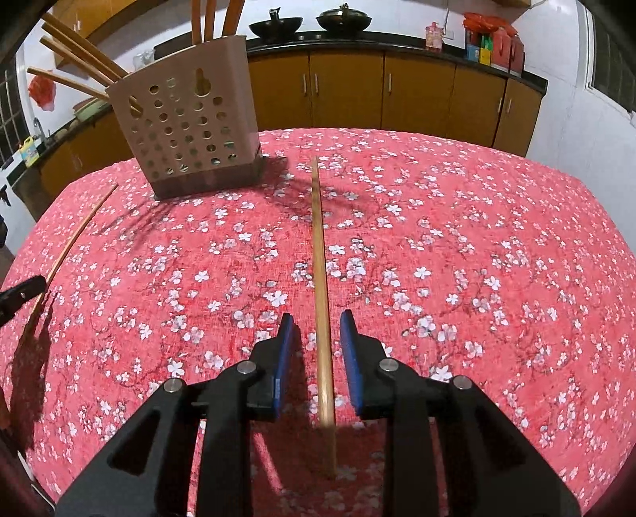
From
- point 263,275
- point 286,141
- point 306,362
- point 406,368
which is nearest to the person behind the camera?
point 406,368

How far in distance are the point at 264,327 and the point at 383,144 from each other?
0.847ft

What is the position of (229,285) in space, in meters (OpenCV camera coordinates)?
(-0.056, 0.017, 0.150)

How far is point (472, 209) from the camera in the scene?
0.193 m

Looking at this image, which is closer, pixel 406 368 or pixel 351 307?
pixel 406 368

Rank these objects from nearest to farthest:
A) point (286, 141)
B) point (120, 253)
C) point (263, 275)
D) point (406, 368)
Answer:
1. point (406, 368)
2. point (263, 275)
3. point (120, 253)
4. point (286, 141)

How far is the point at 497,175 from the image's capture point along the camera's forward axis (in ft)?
0.784

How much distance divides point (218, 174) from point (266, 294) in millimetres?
140

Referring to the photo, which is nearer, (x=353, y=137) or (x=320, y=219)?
(x=320, y=219)

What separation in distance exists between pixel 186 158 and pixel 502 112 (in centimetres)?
172.5

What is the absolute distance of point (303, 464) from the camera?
0.083 m

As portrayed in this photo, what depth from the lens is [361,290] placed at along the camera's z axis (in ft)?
0.472

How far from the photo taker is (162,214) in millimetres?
209

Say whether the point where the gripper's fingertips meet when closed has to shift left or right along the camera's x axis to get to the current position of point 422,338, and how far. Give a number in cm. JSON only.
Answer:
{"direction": "right", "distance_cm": 5.7}

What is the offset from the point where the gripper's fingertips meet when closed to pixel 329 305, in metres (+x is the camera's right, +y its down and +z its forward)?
(0.006, -0.010, 0.009)

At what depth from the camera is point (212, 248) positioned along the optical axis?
0.173 metres

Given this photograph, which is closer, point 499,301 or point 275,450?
point 275,450

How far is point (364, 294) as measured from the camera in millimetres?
142

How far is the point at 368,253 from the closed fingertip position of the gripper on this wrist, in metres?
0.061

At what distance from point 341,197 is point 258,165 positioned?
0.300 ft

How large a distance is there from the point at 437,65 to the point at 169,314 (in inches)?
58.70

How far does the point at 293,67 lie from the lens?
95.2cm

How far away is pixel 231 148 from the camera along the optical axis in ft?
0.641

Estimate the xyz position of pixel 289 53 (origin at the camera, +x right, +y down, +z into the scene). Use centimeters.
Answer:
(-14.0, -100.9, 89.3)

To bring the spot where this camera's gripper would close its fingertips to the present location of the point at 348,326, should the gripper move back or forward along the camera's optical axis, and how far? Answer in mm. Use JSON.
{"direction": "back", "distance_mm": 24}

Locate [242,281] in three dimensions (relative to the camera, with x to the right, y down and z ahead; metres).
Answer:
(-0.048, 0.015, 0.152)

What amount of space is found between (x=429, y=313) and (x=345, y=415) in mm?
75
